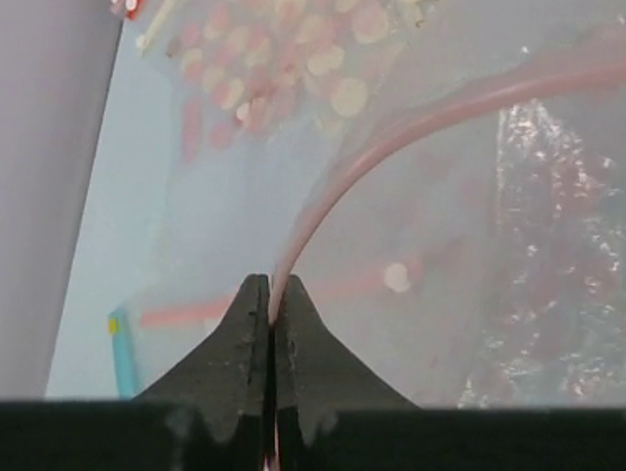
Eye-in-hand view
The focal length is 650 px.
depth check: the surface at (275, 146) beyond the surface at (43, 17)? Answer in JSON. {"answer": false}
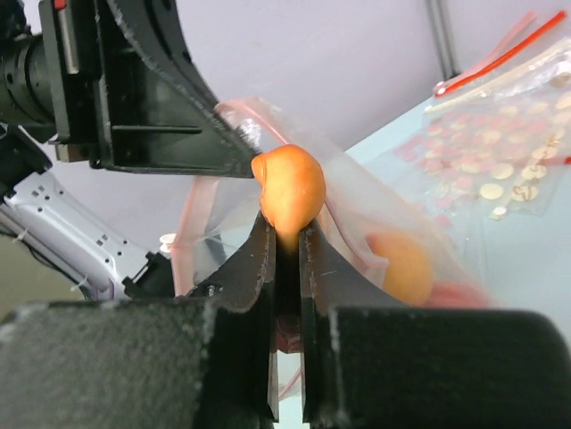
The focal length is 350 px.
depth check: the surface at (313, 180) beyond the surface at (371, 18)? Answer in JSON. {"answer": false}
